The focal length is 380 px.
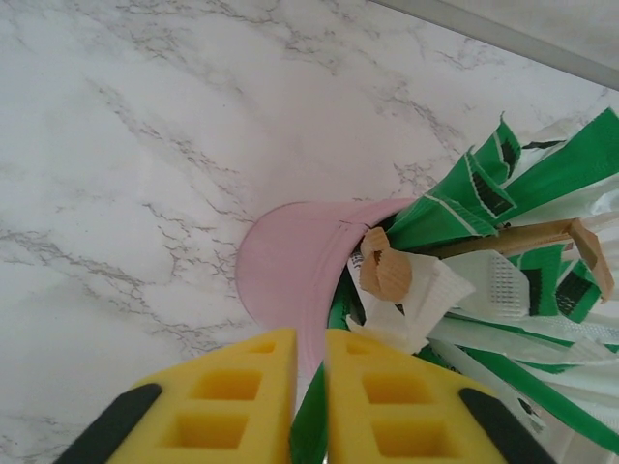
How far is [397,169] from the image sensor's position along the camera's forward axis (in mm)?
323

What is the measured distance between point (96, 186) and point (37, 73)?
73mm

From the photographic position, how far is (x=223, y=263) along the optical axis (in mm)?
274

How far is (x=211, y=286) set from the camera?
27.2cm

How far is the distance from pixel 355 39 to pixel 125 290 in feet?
0.842

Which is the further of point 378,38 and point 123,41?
point 378,38

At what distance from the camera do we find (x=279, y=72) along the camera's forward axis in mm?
280

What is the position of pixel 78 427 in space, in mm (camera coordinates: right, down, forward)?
(-151, 130, 246)

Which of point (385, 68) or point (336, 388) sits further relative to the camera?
point (385, 68)

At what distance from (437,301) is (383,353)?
0.055 feet

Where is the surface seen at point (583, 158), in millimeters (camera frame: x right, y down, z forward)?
(69, -18, 93)

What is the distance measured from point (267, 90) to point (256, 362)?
0.800ft

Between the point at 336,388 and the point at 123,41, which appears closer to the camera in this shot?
the point at 336,388

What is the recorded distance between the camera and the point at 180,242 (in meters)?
0.262

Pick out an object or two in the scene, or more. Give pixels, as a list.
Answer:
- green sachet [309,432]

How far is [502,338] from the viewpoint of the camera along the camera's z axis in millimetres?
92

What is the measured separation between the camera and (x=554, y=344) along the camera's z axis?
86 millimetres

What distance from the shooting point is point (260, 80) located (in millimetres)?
276
